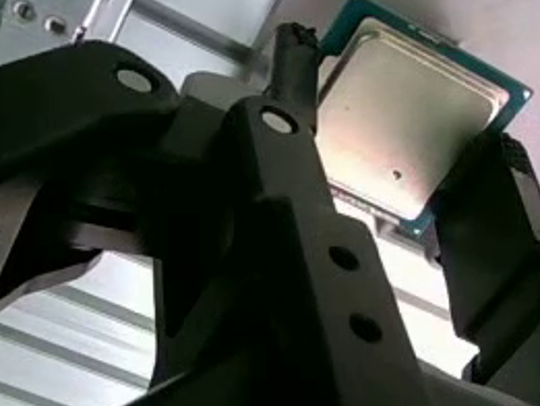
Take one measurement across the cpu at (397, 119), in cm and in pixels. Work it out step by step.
Actual span: about 3.5 cm
Edge pixels: (351, 202), (442, 39)
Apparent span = sqrt((442 - 351)^2 + (202 - 39)^2) = 187 px
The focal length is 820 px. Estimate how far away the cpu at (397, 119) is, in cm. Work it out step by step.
Distance from the camera = focal length * actual span / apparent span = 820 * 3.5 / 187 = 15.3 cm
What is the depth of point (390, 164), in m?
0.152
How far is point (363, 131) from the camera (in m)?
0.147
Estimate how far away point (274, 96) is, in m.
0.128
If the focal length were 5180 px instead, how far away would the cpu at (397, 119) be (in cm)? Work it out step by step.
Distance from the camera = focal length * actual span / apparent span = 5180 * 3.5 / 187 = 97.0 cm
